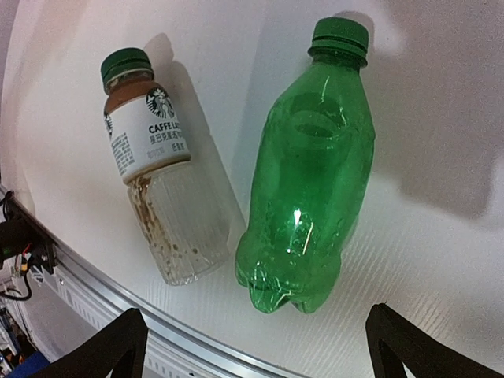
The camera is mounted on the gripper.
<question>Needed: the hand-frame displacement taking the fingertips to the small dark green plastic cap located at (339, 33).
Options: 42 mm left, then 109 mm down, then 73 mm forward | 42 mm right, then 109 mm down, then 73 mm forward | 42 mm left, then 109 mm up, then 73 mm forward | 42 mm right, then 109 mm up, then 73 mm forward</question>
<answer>42 mm right, then 109 mm up, then 73 mm forward</answer>
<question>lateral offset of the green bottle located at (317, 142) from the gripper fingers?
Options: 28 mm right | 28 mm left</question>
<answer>28 mm right</answer>
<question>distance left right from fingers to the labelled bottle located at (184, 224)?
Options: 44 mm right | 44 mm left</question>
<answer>44 mm left</answer>
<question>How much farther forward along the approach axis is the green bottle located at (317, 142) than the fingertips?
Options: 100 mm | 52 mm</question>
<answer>52 mm</answer>
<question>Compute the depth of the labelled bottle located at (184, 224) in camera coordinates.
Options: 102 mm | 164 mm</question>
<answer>164 mm</answer>
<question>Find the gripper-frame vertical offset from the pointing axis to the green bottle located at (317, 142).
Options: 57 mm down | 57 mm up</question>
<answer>57 mm up</answer>
